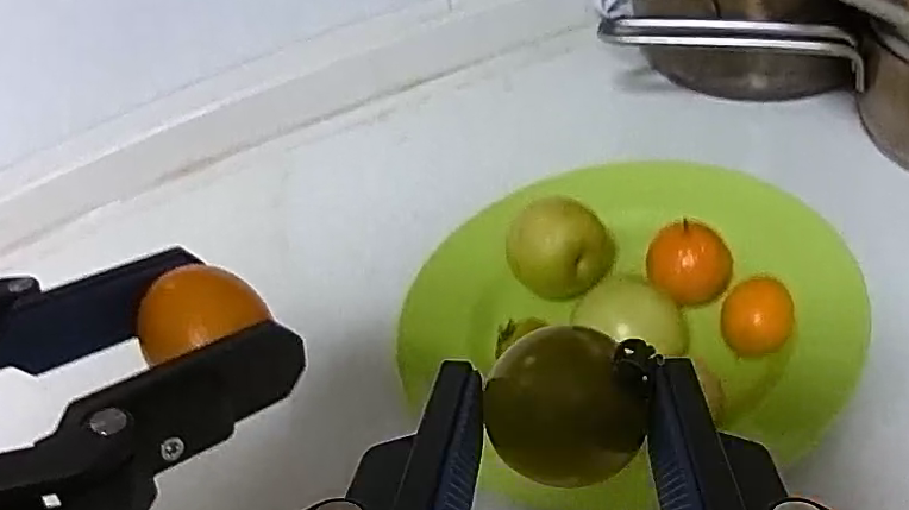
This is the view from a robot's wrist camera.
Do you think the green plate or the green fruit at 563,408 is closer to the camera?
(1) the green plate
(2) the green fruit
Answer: 2
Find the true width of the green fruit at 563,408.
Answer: 2.6 centimeters
